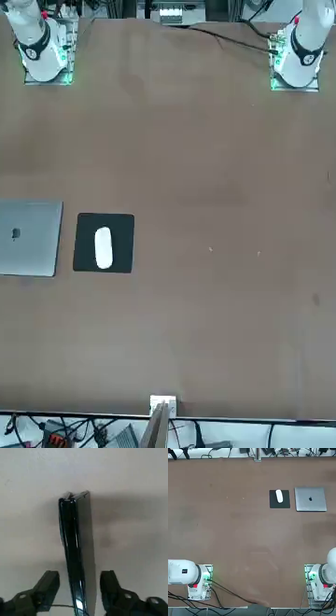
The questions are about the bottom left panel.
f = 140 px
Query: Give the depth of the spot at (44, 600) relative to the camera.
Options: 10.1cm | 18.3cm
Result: 10.1cm
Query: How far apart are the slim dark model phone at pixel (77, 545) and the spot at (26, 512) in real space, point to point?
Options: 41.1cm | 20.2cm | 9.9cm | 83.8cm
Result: 9.9cm
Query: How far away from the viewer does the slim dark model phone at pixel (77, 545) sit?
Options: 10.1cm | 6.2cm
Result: 10.1cm
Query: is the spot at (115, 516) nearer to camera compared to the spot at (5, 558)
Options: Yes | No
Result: Yes
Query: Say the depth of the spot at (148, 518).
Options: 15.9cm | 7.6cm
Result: 15.9cm
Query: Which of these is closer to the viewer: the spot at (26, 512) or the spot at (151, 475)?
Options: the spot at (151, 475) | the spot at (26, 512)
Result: the spot at (151, 475)
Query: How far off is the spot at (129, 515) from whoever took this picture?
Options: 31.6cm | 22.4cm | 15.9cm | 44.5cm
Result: 15.9cm
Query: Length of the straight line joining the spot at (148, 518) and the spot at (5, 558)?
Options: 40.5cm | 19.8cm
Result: 19.8cm
